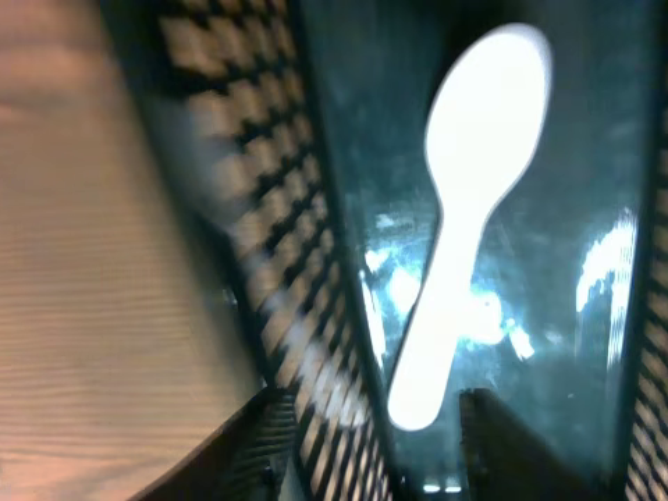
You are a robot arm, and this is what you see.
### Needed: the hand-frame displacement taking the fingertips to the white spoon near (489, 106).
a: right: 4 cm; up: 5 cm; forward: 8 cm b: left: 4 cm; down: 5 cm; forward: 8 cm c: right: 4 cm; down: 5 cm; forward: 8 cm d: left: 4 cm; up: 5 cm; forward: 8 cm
a

